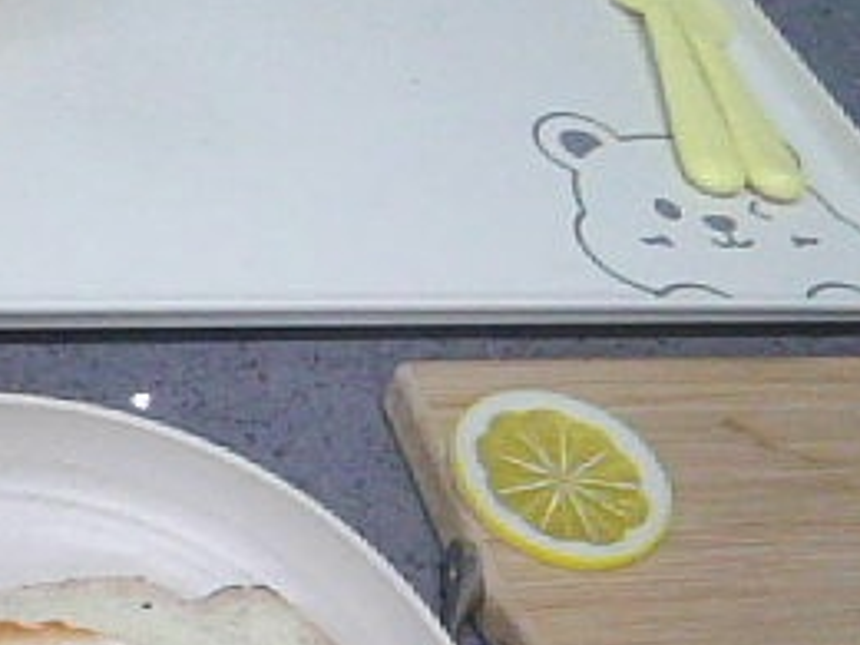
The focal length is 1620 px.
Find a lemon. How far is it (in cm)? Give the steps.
Position in the image: (554, 474)
Edges: (458, 427), (665, 531)
Size in pixels = sqrt((665 - 458)**2 + (531 - 427)**2) = 232 px
True size ~ 5.8 cm
Distance from the camera = focal length * true size / size in pixels = 1620 * 5.8 / 232 = 40.5 cm
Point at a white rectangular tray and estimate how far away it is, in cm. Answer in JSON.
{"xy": [282, 77], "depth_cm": 53.3}
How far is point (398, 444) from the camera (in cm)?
43.0
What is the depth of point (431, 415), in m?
0.419
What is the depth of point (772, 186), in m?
0.550
